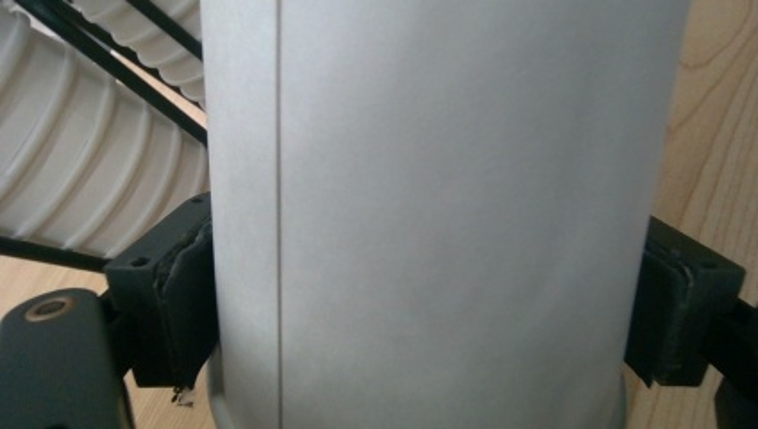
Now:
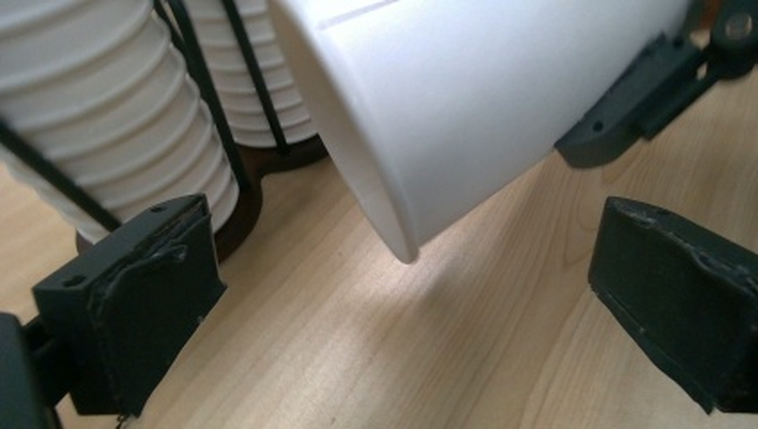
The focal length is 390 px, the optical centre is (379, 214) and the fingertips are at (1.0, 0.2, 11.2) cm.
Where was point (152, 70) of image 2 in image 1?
[65, 100]
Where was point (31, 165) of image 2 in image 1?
[3, 253]
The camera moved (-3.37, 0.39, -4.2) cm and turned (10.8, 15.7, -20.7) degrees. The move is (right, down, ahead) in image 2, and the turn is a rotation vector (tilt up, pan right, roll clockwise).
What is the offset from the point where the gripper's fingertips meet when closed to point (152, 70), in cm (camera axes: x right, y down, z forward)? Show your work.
Match in image 1: (65, 100)
Lens distortion: small
With the camera's turn undone = (65, 100) rotated by (-10.8, -15.7, 20.7) degrees = (-57, 9)
Shift in x = -57 - 152 = -209 px
Pixels from centre = -57 - 379 = -436 px
Depth = (focal length × move right - pixels from centre × move ahead) / shift = (390 × (-3.37) - (-436) × (-4.2)) / (-209) = (-1314.3 - 1831.2) / (-209) = -3145.5 / (-209) = 15.1 cm
Right of the camera = (x - centre x) × depth / focal length = (152 - 379) × 15.1 / 390 = -8.8 cm
Down from the camera = (y - centre y) × depth / focal length = (70 - 214) × 15.1 / 390 = -5.6 cm
Offset = (right, down, depth) - fingertips = (-8.8, -5.6, 15.1) - (1.0, 0.2, 11.2) = (-9.8, -5.8, 3.9) cm
Would closing now pinch that exact spot? no
